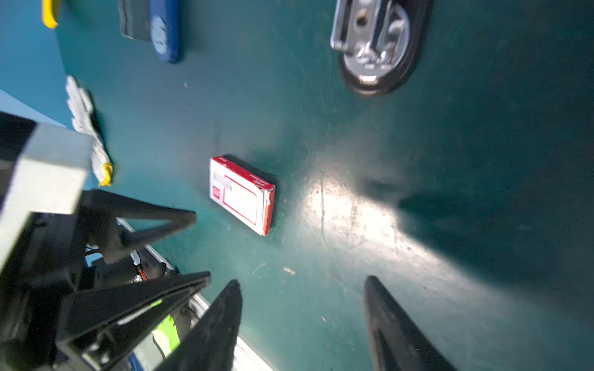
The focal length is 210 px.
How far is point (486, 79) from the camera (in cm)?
8.3
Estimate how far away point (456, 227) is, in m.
0.099
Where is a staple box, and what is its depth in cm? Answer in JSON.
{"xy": [242, 195], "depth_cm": 16.7}
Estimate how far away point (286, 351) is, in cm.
20.1
